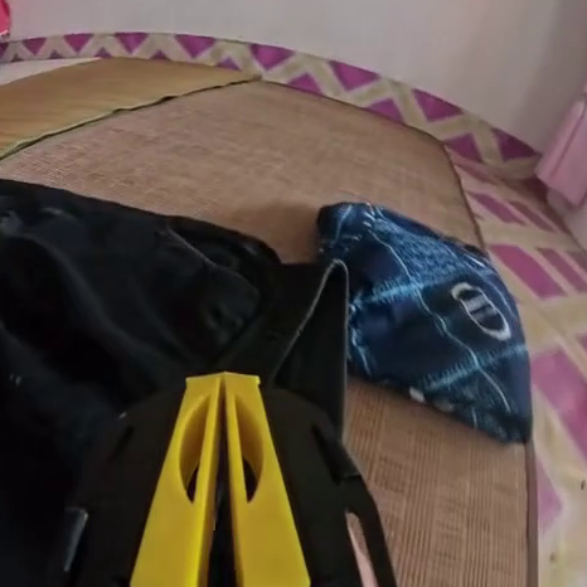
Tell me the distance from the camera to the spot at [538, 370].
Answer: Approx. 0.553 m
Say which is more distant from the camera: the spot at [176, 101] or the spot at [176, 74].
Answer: The spot at [176, 74]
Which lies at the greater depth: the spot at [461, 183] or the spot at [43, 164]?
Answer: The spot at [461, 183]
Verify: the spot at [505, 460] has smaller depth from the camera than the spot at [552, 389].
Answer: Yes
